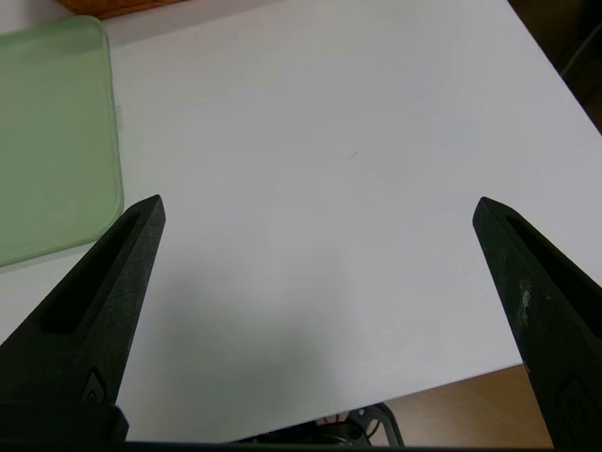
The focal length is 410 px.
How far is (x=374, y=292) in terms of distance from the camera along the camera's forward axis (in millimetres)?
295

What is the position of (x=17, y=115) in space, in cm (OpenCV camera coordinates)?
(-27.4, -10.6, 37.8)

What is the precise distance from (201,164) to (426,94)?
0.677ft

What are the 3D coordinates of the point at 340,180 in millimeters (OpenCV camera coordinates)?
(32, -37, 333)

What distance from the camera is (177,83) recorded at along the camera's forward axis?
0.385 metres

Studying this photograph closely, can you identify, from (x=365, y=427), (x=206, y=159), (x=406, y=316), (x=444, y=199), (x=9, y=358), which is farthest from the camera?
(x=206, y=159)

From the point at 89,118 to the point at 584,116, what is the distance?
43.3 cm

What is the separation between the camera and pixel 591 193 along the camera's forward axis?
0.317 meters

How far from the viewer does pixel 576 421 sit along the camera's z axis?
0.246ft

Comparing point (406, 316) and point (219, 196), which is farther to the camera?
point (219, 196)

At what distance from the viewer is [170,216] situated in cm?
32.8

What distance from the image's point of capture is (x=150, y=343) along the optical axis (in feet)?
0.944

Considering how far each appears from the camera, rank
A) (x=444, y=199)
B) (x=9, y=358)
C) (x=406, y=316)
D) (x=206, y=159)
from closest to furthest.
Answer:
(x=9, y=358)
(x=406, y=316)
(x=444, y=199)
(x=206, y=159)

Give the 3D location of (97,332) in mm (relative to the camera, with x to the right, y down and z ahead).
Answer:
(-38, 20, 75)

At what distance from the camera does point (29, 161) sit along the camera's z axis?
35.6 cm

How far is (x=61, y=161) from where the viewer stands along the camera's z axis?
0.354 metres

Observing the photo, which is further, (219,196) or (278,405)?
(219,196)

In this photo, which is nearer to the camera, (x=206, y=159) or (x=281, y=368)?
(x=281, y=368)

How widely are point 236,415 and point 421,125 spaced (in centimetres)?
27.0

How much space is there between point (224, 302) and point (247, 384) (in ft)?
0.195

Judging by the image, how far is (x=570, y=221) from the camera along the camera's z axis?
308mm

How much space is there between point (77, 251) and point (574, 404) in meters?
0.336

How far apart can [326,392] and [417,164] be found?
19.0 cm
